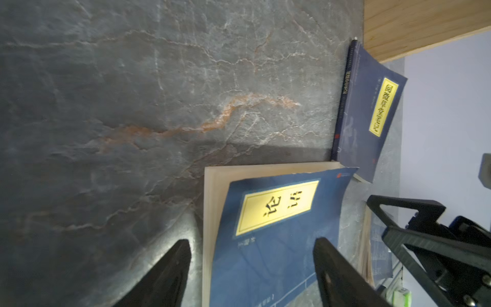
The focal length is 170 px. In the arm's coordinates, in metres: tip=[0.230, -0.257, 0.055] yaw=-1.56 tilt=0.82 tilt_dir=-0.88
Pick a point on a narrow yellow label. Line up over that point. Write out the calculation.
Narrow yellow label: pixel (268, 206)
Where the gripper would land: (225, 236)
Gap right in the picture ≈ 0.036 m
Gap up in the picture ≈ 0.013 m
Picture right, in the arm's axes = (cos(yaw), sin(yaw)) = (cos(-1.56), sin(-1.56)) = (0.011, -1.000)
Picture up, in the arm's axes = (-sin(yaw), cos(yaw)) = (1.000, 0.011)
Move = gap right × picture right + gap up × picture up = 0.036 × (0.011, -1.000) + 0.013 × (1.000, 0.011) = (0.013, -0.036) m
Goal = tip + move = (0.230, -0.257) + (0.013, -0.036) = (0.243, -0.293) m
Length of the move = √(0.013² + (-0.036)²) = 0.038 m
Lined up already (within 0.02 m)? 0.038 ≥ 0.02, so no
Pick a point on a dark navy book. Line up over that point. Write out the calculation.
Dark navy book: pixel (372, 84)
Where the gripper would land: (225, 236)
Gap right in the picture ≈ 0.284 m
Gap up in the picture ≈ 0.157 m
Picture right, in the arm's axes = (cos(yaw), sin(yaw)) = (cos(-1.56), sin(-1.56)) = (0.011, -1.000)
Picture up, in the arm's axes = (-sin(yaw), cos(yaw)) = (1.000, 0.011)
Move = gap right × picture right + gap up × picture up = 0.284 × (0.011, -1.000) + 0.157 × (1.000, 0.011) = (0.160, -0.282) m
Goal = tip + move = (0.230, -0.257) + (0.160, -0.282) = (0.390, -0.539) m
Length of the move = √(0.160² + (-0.282)²) = 0.324 m
Lined up already (within 0.02 m)? 0.324 ≥ 0.02, so no
